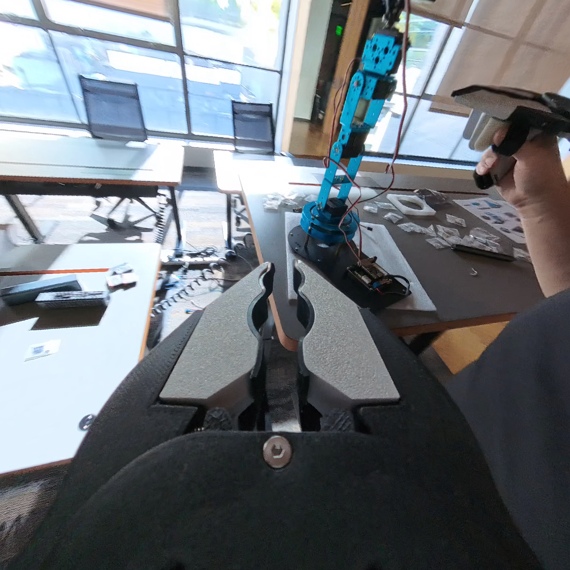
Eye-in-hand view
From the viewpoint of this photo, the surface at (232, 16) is 260 cm away.
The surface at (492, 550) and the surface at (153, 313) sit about 178 cm from each other.
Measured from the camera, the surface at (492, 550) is 4 cm away.
